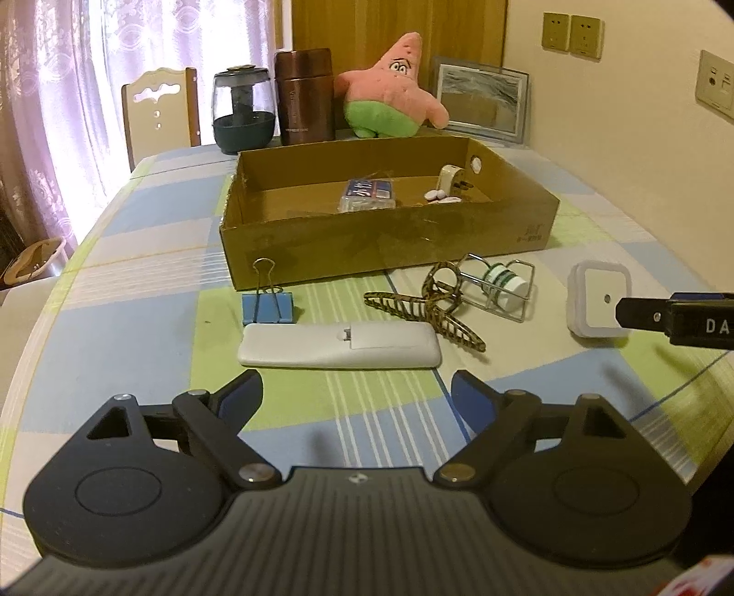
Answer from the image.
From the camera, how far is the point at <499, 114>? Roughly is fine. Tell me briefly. The depth is 64 cm.
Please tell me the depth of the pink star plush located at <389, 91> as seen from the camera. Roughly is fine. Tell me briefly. Roughly 56 cm.
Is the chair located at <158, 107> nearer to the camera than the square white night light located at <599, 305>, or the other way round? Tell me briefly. Looks like the square white night light.
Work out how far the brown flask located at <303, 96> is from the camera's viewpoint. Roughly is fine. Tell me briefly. It's about 55 cm away.
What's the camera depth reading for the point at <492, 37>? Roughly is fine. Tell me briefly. About 62 cm from the camera.
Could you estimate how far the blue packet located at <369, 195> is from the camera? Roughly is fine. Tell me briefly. Close to 35 cm.
